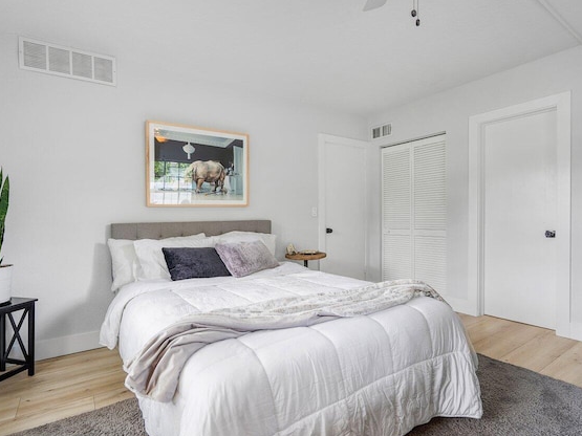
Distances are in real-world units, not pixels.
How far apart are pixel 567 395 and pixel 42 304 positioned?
3786 mm

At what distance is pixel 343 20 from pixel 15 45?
99.8 inches

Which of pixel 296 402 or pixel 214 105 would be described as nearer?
pixel 296 402

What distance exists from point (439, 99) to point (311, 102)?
1520 millimetres

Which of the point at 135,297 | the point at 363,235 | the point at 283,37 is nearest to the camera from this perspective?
the point at 135,297

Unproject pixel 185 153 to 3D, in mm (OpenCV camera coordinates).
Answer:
(-1069, -649, 3212)

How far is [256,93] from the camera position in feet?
12.2

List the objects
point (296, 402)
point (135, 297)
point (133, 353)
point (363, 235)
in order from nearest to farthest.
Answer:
point (296, 402) < point (133, 353) < point (135, 297) < point (363, 235)

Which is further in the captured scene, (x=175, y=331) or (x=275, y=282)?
(x=275, y=282)

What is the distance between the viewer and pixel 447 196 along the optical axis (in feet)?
13.0

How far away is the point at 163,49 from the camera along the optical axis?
8.93 feet

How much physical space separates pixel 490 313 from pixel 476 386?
2.22 meters

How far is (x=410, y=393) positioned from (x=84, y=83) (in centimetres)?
329

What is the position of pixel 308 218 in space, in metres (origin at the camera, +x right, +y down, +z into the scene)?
(0.22, 0.01, 4.19)

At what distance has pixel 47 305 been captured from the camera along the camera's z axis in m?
2.56

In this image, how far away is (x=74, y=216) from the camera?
105 inches

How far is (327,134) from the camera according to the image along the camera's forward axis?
172 inches

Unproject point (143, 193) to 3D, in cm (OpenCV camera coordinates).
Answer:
(-140, -23, 300)

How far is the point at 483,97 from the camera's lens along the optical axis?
3598mm

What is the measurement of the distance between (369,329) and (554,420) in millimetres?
1236

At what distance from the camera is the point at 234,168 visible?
139 inches

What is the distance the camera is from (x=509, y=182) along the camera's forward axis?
3522mm

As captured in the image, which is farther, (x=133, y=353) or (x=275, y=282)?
(x=275, y=282)
